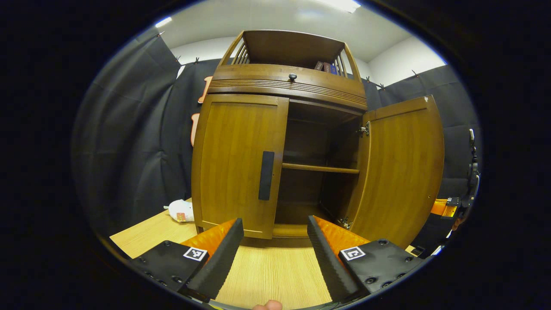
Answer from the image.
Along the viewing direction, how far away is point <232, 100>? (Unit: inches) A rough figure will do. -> Estimated at 15 in.
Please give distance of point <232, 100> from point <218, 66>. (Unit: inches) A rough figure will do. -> ~8 in
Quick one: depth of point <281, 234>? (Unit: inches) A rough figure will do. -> Its depth is about 17 in.
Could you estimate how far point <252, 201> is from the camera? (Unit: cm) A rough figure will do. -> Roughly 39 cm.
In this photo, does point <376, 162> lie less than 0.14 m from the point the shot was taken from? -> No
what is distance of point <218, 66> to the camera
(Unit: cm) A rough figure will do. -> About 38 cm.
